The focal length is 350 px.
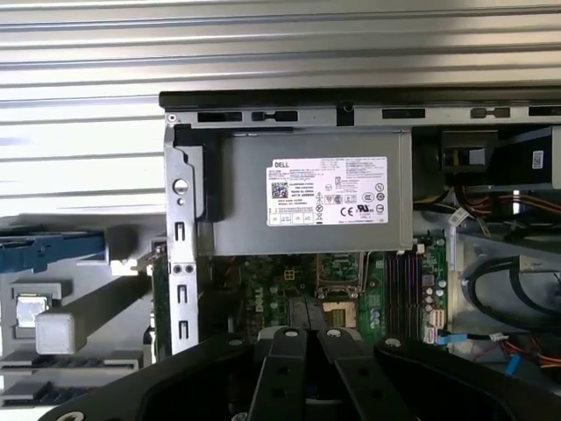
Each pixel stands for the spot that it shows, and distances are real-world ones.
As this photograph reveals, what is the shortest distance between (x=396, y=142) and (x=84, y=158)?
1.072 feet

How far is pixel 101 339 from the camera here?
37.5 cm

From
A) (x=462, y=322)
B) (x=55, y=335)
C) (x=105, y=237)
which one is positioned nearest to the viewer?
(x=55, y=335)

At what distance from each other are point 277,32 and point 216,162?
22.4 centimetres

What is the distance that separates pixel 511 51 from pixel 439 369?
409 mm

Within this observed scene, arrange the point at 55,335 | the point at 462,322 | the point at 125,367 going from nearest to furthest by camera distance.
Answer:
the point at 55,335 < the point at 125,367 < the point at 462,322

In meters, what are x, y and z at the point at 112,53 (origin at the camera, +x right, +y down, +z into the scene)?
(-0.182, -0.174, 0.369)

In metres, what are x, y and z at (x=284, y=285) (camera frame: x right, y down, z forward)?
(0.003, 0.075, 0.367)

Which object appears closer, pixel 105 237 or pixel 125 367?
pixel 105 237

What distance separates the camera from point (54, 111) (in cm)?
37.2

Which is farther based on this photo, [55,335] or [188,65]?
[188,65]

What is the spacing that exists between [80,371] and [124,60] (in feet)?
1.116

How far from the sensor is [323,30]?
1.208 ft

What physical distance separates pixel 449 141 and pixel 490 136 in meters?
0.027

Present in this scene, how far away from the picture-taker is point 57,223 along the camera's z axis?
0.377m

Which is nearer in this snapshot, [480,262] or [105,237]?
[105,237]

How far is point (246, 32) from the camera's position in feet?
1.208

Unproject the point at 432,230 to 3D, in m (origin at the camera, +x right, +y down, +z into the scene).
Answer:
(0.165, 0.017, 0.377)

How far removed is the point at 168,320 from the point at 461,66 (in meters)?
0.399

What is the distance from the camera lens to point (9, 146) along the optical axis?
0.374 meters

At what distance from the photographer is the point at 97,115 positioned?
373 millimetres

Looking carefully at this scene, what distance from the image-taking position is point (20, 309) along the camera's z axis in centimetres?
36.2

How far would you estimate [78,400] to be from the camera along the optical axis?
8.0 cm
